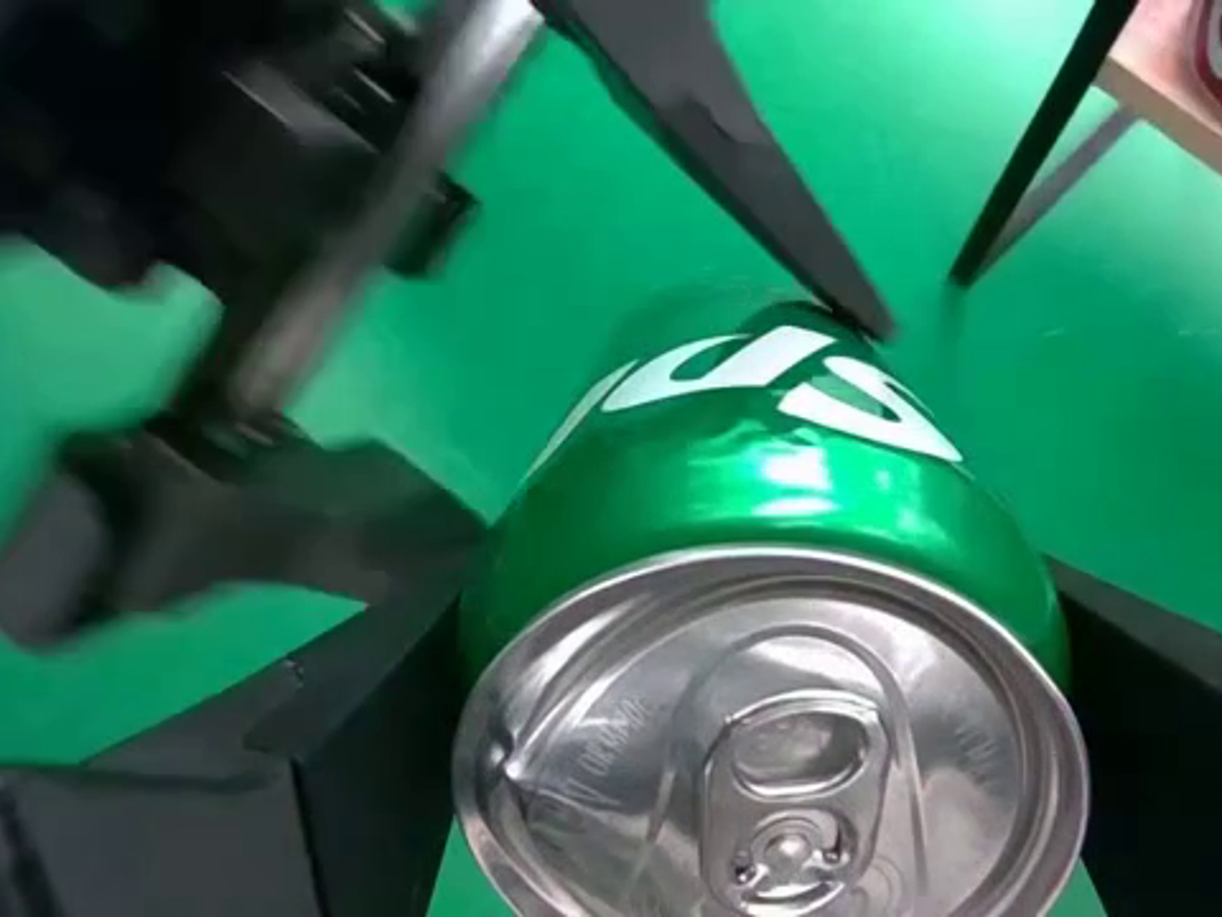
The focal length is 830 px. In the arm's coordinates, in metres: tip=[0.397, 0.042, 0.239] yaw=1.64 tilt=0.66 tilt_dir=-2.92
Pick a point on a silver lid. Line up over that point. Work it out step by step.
Silver lid: pixel (772, 737)
Spot straight below the gripper: (766, 593)
Error right in the picture ≈ 0.001 m
Error up in the picture ≈ -0.016 m
Picture right, in the arm's axes = (cos(yaw), sin(yaw)) = (cos(1.64), sin(1.64)) = (-0.069, 0.998)
Picture up, in the arm's axes = (-sin(yaw), cos(yaw)) = (-0.998, -0.069)
Move = error right * picture right + error up * picture up = 0.001 * (-0.069, 0.998) + (-0.016) * (-0.998, -0.069) = (0.016, 0.002) m
Target = tip + move = (0.397, 0.042) + (0.016, 0.002) = (0.413, 0.044) m
Distance to move = sqrt(0.016^2 + 0.002^2) = 0.016 m
Already lined up (within 0.02 m)? 0.016 < 0.02, so yes
